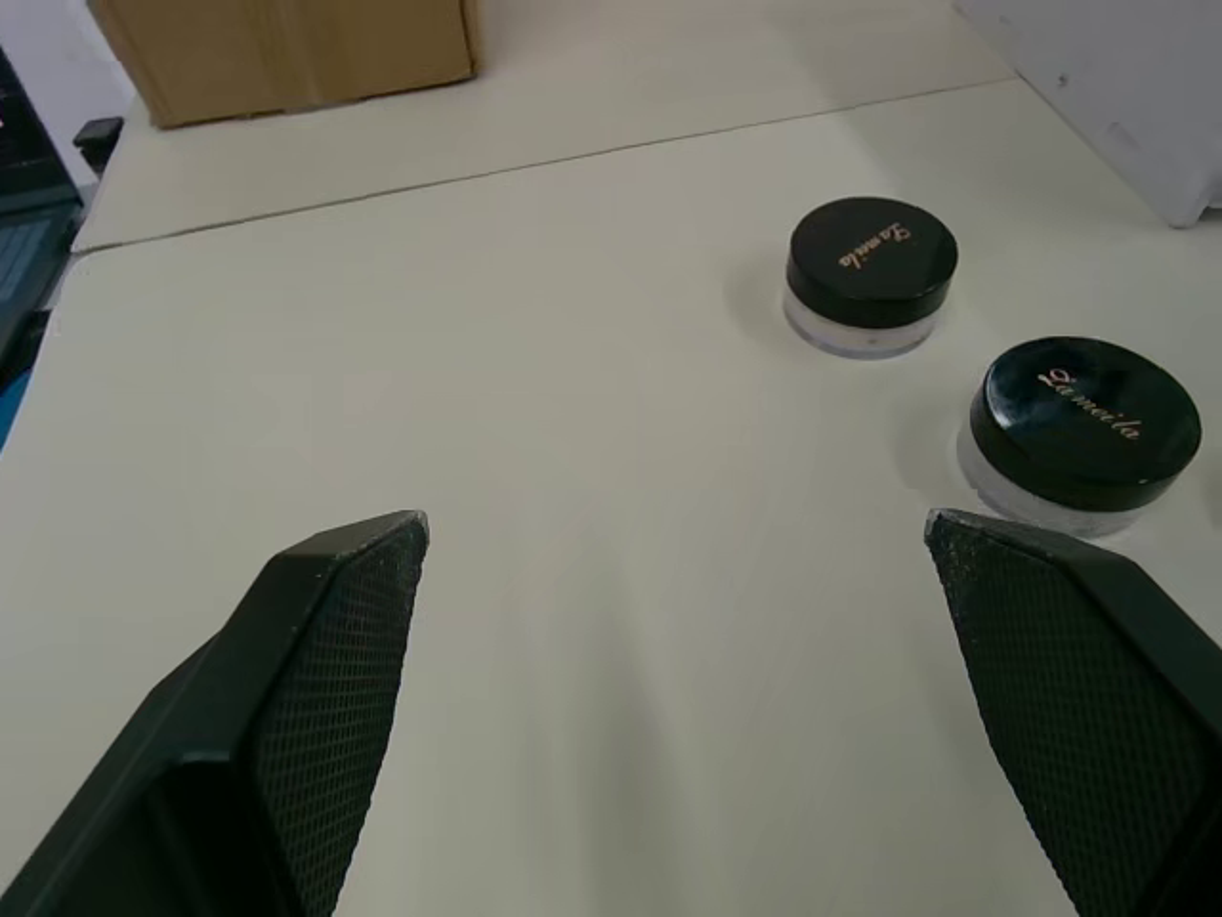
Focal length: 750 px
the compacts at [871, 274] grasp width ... 0.050 meters
